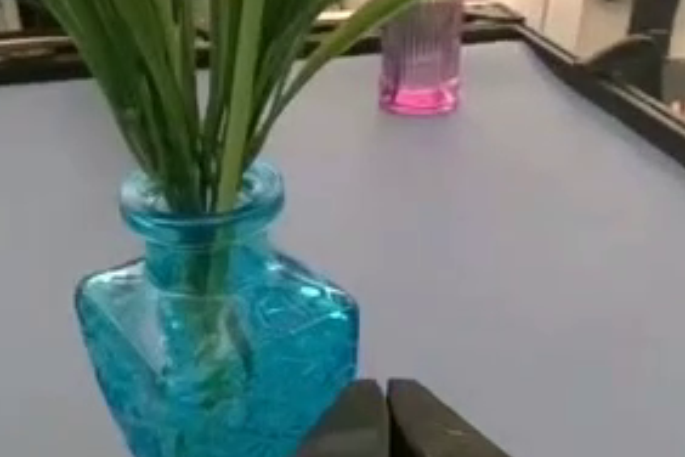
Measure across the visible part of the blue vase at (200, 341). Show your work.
Actual span ≈ 7.5 cm
Edges: (105, 400), (314, 272)
Apparent span = √((314 − 105)² + (400 − 272)²) = 245 px
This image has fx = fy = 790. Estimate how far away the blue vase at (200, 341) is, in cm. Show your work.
Distance from the camera = focal length × actual span / apparent span = 790 × 7.5 / 245 = 24.2 cm
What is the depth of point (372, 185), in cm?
51.3
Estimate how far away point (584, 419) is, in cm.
32.3
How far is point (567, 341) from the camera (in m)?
0.37
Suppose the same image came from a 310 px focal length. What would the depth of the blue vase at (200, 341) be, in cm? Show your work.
Distance from the camera = focal length × actual span / apparent span = 310 × 7.5 / 245 = 9.5 cm
